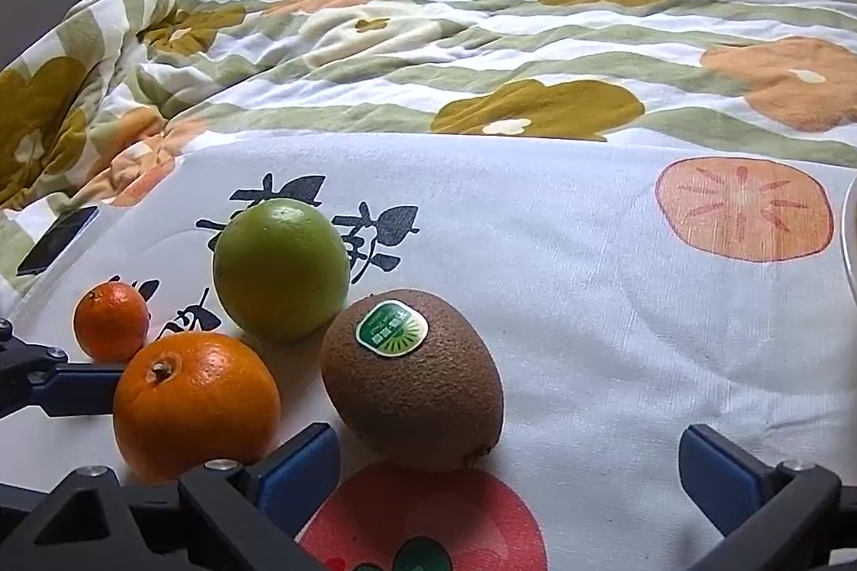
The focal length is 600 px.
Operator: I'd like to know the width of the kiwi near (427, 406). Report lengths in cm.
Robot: approximately 4.7 cm
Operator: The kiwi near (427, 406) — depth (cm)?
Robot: approximately 16.0 cm
